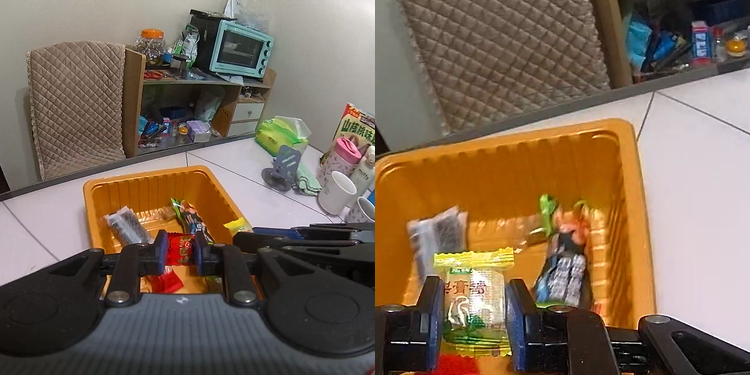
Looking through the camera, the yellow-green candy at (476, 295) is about 142 mm away.
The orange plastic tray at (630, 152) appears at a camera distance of 300 mm.
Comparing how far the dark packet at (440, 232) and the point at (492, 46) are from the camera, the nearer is the dark packet at (440, 232).
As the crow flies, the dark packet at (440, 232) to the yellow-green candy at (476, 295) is 207 mm.
